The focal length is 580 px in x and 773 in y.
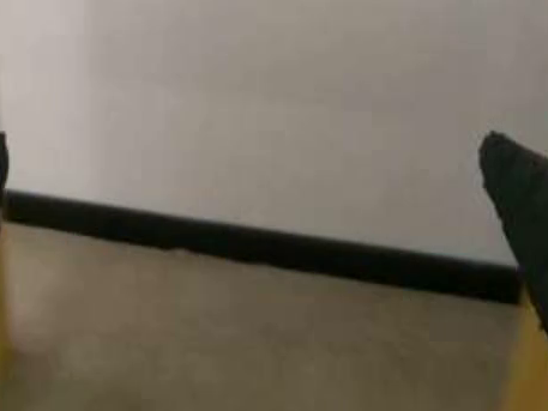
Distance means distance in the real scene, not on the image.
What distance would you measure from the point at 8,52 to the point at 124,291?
370mm

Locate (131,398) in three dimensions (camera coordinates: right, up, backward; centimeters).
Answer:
(-18.9, -19.0, -75.4)

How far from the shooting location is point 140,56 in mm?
919

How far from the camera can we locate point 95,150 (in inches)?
38.67

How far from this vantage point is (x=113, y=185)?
100.1 cm

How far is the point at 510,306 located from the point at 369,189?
26.9 centimetres

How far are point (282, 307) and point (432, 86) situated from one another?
338 mm

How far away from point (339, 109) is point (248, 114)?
0.143m

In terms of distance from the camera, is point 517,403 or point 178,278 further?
point 178,278

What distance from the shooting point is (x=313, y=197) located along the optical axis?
0.965m

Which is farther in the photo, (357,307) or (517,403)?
(357,307)

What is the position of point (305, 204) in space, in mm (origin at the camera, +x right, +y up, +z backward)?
(47, 2, -972)

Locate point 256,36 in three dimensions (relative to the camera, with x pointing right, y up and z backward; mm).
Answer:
(-30, 195, -889)

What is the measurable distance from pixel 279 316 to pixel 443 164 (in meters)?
0.304

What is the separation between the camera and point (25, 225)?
3.354 feet

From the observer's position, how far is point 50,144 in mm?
988

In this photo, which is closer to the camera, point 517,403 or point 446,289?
point 517,403

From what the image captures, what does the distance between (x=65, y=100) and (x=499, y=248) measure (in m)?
0.730

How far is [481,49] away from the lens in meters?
0.861

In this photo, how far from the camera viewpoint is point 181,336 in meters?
0.856

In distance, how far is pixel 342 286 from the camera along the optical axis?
0.989 meters
